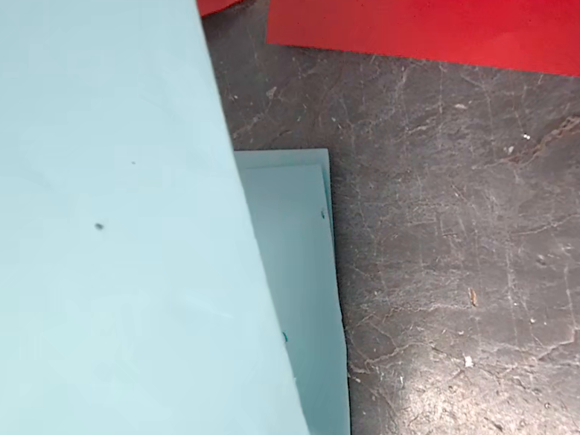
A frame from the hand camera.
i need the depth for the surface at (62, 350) Around 6.9 inches.
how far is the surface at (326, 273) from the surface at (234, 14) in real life Around 4.9 inches.
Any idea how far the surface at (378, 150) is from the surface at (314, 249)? Around 2.1 inches.
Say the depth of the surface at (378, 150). Around 8.2 inches.
